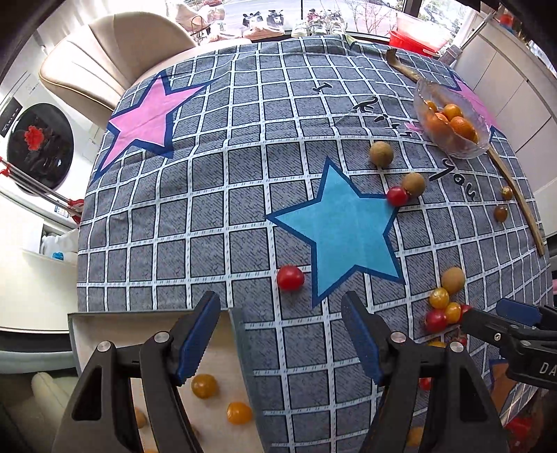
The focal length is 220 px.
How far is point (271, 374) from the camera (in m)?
0.15
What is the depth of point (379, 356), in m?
0.06
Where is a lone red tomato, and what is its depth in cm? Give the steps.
Position in the image: (289, 277)
Edges: (276, 278), (304, 278)
Span in pixels = 304 − 276 = 28 px
Real span ≈ 2.2 cm
Depth = focal length × real span ÷ span in pixels = 220 × 2.2 ÷ 28 = 17.3 cm
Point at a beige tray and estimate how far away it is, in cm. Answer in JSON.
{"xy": [104, 319], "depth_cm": 16.7}
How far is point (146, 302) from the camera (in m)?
0.18
